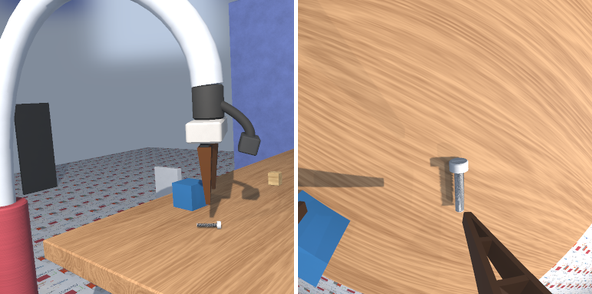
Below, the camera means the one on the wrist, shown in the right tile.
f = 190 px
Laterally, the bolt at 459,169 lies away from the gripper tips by 4 centimeters right.
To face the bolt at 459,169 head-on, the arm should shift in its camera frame up.
